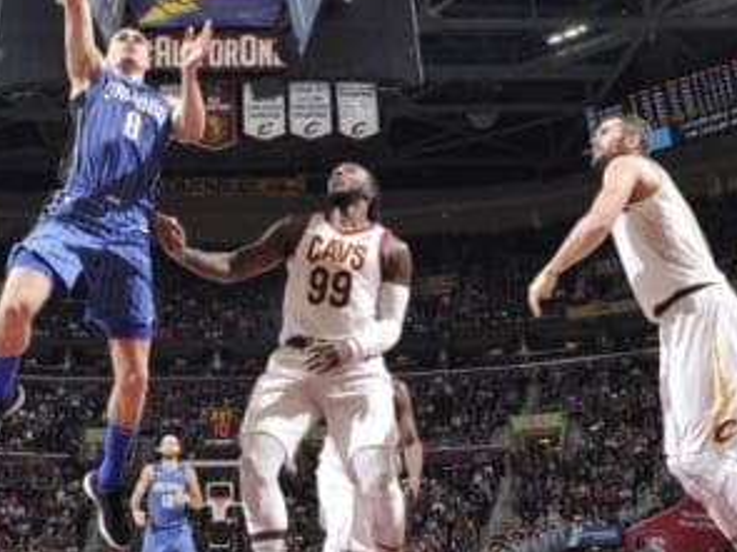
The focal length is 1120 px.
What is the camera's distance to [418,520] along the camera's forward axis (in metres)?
30.2

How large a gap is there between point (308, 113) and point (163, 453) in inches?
290

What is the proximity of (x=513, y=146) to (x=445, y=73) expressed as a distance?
10.6m

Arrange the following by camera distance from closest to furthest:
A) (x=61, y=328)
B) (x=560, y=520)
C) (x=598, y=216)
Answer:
(x=598, y=216)
(x=560, y=520)
(x=61, y=328)

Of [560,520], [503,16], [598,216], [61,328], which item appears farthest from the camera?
[61,328]

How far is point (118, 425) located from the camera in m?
5.17

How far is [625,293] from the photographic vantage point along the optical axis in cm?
3435

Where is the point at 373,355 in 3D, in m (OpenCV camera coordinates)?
(0.01, 0.40, 5.67)

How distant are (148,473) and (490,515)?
20.3m

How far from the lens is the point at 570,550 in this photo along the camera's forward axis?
89.6 feet

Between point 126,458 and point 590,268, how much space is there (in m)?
31.7

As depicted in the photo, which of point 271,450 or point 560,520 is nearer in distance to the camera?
point 271,450

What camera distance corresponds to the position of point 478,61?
87.0 ft

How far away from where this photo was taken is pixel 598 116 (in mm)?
27582

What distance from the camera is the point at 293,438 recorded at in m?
5.58

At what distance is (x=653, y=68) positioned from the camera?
30456 mm

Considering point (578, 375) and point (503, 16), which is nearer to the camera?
point (503, 16)

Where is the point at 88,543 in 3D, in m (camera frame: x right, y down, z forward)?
(-7.52, 7.20, 29.64)

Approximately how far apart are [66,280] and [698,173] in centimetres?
3350

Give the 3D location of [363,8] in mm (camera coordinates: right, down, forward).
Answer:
(-69, -3179, 13284)

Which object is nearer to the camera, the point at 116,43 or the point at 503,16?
the point at 116,43

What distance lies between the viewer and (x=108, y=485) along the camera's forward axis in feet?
17.1

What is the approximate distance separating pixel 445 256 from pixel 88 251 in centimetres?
3346
